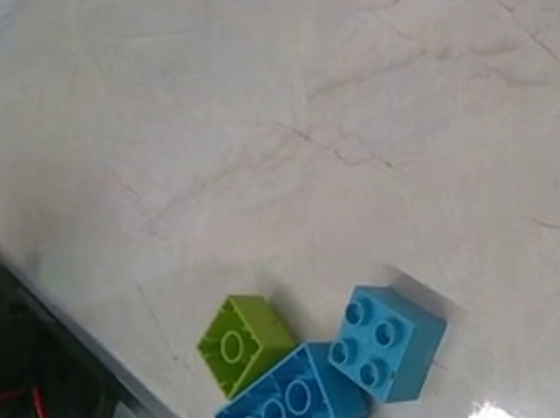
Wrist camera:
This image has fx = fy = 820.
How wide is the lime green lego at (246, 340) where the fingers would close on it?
~37 millimeters

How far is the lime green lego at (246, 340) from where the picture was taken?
~339 millimeters

